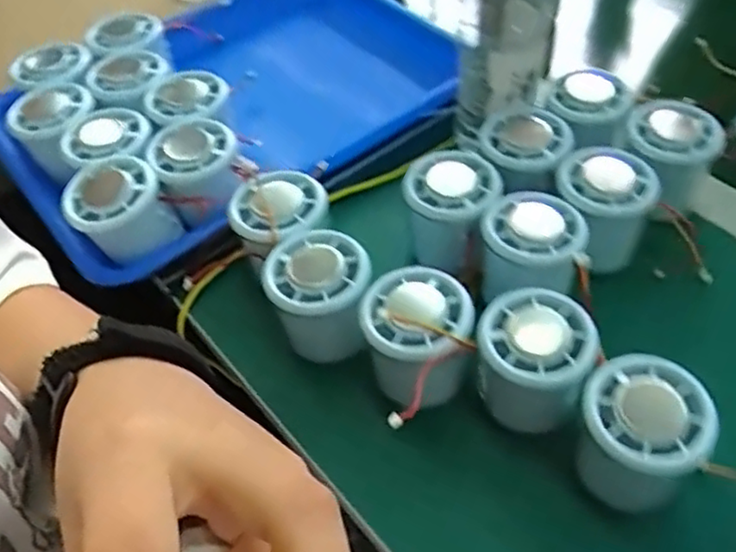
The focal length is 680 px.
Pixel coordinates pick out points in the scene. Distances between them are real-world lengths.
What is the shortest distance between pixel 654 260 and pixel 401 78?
25.9 cm

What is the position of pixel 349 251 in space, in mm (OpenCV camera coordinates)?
(-10, -13, 374)

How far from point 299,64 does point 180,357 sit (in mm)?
449

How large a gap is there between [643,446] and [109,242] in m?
0.34

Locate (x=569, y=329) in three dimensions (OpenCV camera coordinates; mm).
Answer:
(100, 27, 327)

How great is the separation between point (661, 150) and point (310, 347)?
0.801 feet

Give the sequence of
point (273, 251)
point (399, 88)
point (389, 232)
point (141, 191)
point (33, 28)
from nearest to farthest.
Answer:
point (273, 251), point (141, 191), point (389, 232), point (399, 88), point (33, 28)

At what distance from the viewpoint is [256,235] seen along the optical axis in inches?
15.71

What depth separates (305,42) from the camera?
0.64 metres

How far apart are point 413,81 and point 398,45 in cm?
4.8

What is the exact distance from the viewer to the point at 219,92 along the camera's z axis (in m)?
0.49

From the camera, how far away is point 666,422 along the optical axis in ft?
0.95

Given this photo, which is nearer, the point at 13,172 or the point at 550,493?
the point at 550,493

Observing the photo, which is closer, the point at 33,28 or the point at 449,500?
the point at 449,500

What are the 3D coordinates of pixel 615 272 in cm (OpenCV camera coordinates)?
(15.6, -0.2, 41.5)

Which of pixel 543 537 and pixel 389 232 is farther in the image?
pixel 389 232

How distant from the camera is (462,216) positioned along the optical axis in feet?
1.27

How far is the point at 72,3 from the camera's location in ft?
3.26

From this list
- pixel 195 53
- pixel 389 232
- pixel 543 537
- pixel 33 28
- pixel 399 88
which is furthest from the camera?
pixel 33 28

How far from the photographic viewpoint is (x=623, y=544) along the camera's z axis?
1.040ft

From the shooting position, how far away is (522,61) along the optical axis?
16.42 inches

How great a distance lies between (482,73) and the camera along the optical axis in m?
0.44

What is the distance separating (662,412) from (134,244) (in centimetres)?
33.1
